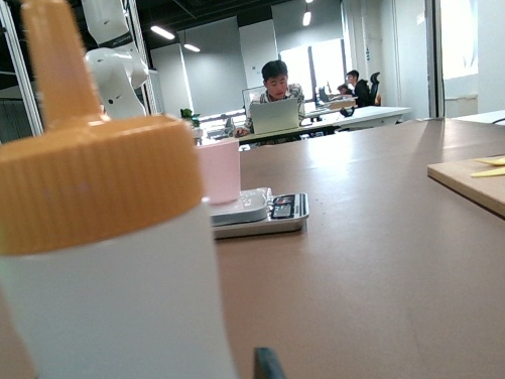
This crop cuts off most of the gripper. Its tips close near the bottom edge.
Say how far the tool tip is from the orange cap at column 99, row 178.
11.5 cm

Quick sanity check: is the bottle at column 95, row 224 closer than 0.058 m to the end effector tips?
No

